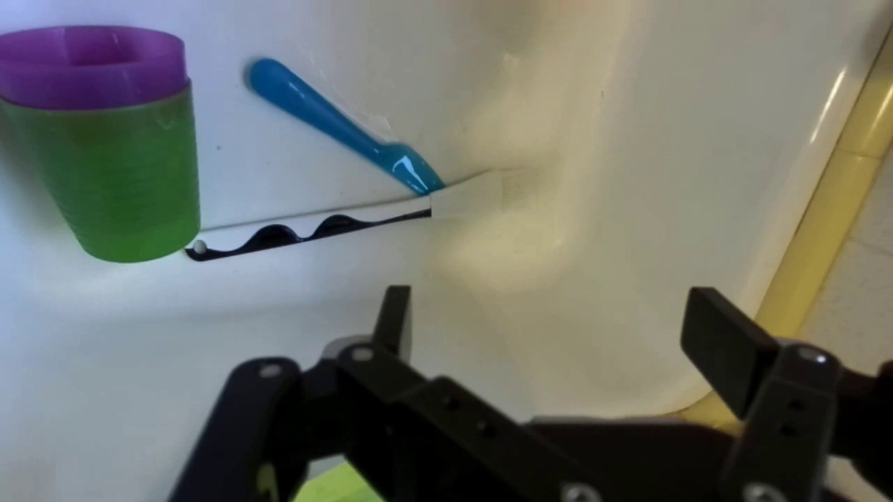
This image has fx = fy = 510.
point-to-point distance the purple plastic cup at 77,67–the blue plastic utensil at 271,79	111 millimetres
